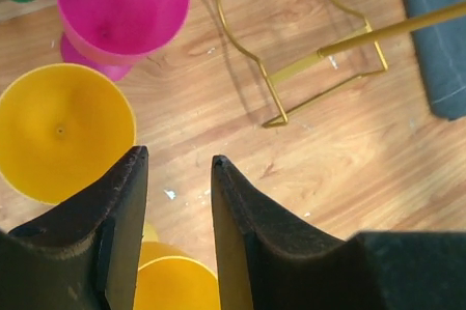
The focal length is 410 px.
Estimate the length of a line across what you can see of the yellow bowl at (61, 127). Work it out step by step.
Physical size ≈ 8.3 cm
Edges: (6, 180), (107, 79)
Size in pixels = sqrt((107 - 6)^2 + (180 - 79)^2) = 143 px
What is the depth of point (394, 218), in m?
0.51
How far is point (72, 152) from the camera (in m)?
0.33
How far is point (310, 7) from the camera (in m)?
0.49
